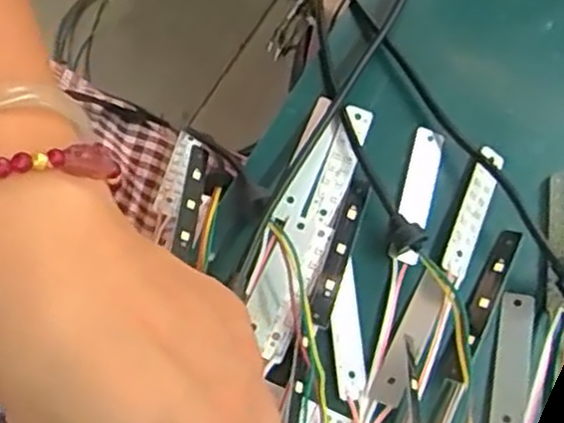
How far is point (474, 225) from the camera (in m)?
0.29
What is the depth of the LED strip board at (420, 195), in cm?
29.8
